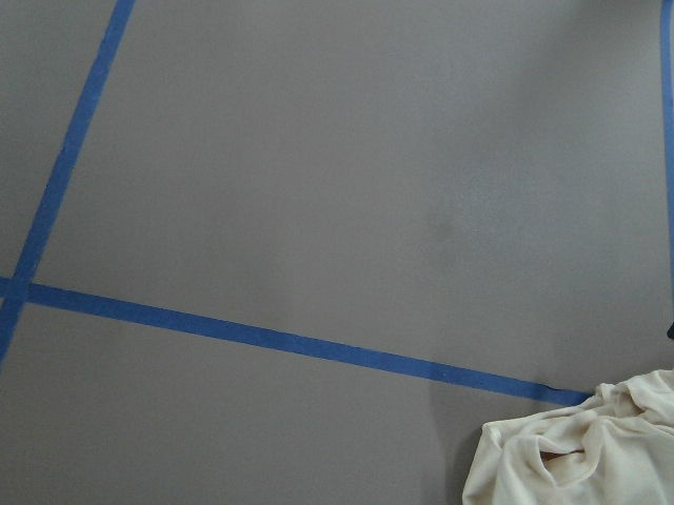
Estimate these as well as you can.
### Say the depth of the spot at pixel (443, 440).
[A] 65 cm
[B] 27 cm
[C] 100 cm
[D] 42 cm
B

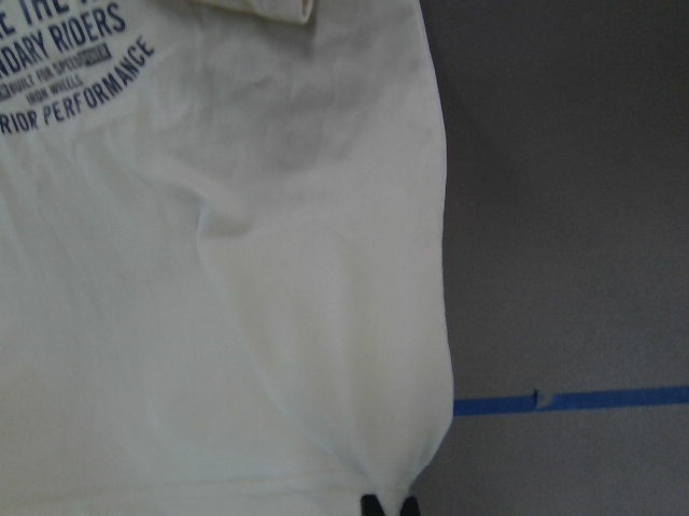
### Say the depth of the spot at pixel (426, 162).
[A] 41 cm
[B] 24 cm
B

